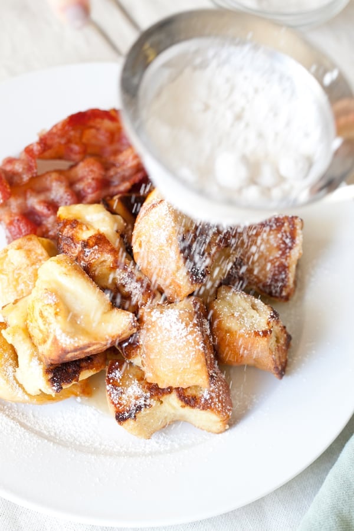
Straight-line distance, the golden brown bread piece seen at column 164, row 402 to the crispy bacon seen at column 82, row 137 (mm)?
189 mm.
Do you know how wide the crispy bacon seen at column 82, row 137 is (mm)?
28 mm.
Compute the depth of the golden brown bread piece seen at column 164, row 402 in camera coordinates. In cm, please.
52.1 cm.
